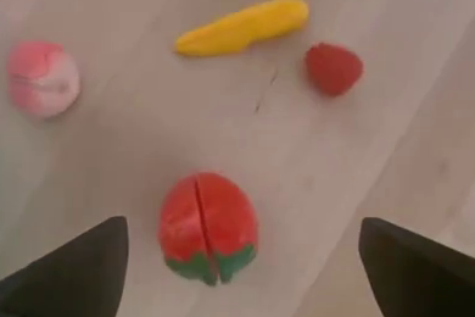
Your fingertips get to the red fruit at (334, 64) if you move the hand 5.3 cm right, 3.7 cm up and 9.3 cm forward.
